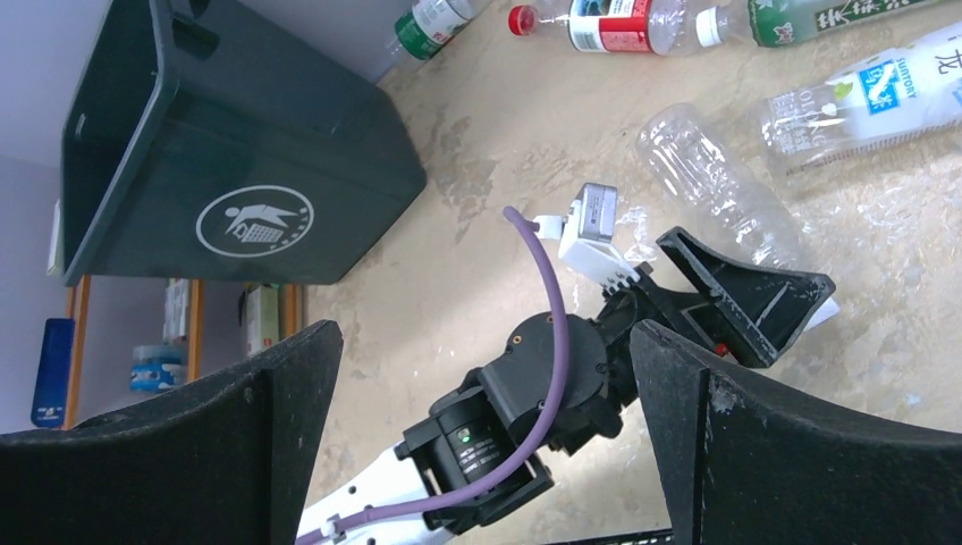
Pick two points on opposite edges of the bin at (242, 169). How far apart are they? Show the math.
Actual span ≈ 45.5 cm
Edge pixels: (62, 142), (409, 141)
Span in pixels = √((409 − 62)² + (142 − 141)²) = 347 px
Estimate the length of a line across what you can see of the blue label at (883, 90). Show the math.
Actual span ≈ 3.2 cm
Edge pixels: (876, 65), (888, 109)
Span in pixels = √((888 − 876)² + (109 − 65)²) = 46 px
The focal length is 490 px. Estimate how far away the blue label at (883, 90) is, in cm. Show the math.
Distance from the camera = focal length × actual span ÷ span in pixels = 490 × 3.2 ÷ 46 = 34.1 cm
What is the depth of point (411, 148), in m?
0.70
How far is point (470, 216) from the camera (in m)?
0.63
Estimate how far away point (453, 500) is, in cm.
27.9
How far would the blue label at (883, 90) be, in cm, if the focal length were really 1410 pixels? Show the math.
Distance from the camera = focal length × actual span ÷ span in pixels = 1410 × 3.2 ÷ 46 = 98.1 cm
